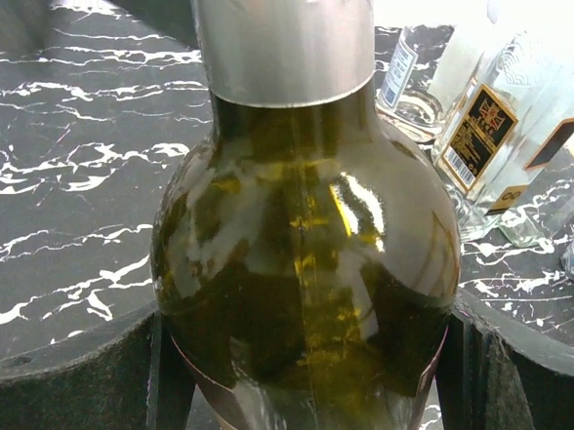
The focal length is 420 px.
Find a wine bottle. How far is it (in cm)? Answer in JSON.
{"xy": [305, 243], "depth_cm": 7.4}
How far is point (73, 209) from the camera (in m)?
0.301
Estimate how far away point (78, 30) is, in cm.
43.7
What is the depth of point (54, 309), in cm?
25.3
